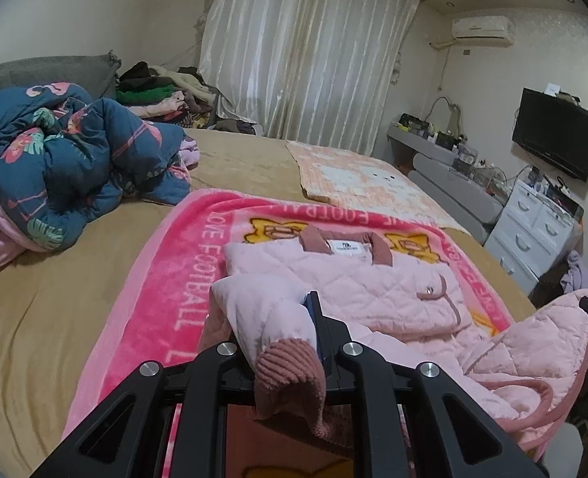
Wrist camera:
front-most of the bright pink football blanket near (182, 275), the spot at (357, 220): the bright pink football blanket near (182, 275)
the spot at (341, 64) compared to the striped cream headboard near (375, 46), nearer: not in this picture
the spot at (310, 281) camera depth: 0.414 m
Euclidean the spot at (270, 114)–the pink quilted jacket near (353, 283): 2.445 m
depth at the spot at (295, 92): 2.337 m
